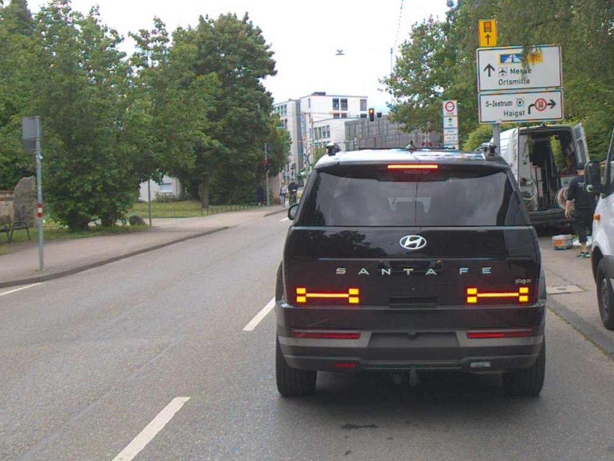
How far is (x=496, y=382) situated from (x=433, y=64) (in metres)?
56.6

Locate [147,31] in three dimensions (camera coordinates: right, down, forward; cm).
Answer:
(-573, -685, 3542)

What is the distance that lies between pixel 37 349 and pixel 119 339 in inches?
29.8

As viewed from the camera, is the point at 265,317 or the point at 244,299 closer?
the point at 265,317

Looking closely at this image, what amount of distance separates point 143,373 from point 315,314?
2.51 m

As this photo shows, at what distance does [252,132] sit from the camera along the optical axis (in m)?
59.7

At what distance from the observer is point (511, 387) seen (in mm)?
6669

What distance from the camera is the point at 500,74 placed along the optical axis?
2246 cm

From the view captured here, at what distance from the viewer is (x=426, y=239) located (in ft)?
19.2

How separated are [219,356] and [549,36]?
18.2 m

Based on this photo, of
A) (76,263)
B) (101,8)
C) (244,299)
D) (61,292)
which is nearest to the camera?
(244,299)

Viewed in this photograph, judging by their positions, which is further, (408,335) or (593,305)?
(593,305)

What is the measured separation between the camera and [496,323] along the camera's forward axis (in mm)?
5944

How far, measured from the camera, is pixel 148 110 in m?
33.6

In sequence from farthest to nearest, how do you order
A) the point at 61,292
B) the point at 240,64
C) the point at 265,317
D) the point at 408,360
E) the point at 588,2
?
the point at 240,64 → the point at 588,2 → the point at 61,292 → the point at 265,317 → the point at 408,360

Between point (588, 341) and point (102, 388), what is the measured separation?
14.6ft

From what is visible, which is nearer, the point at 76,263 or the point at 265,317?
the point at 265,317

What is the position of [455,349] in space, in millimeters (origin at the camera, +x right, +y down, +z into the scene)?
(912, 696, 5913)

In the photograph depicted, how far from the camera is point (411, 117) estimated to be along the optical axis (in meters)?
64.7

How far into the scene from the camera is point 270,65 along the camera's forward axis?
59.8m

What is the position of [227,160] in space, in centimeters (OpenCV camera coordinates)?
(-478, -403, 5908)

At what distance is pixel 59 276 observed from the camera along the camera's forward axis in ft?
63.8

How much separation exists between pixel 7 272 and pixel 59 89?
44.2 feet
